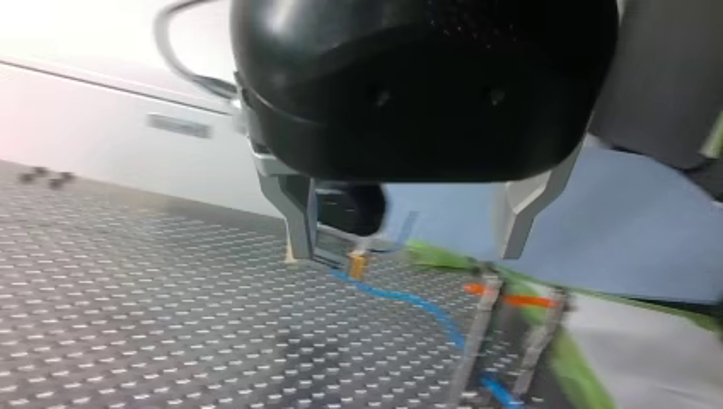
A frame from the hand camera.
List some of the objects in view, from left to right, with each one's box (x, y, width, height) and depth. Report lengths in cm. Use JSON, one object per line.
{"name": "white drawer cabinet", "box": [0, 65, 276, 150], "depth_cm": 104.3}
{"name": "blue cable", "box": [331, 269, 133, 80], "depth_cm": 48.1}
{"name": "blue cable", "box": [370, 211, 48, 43], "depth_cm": 77.1}

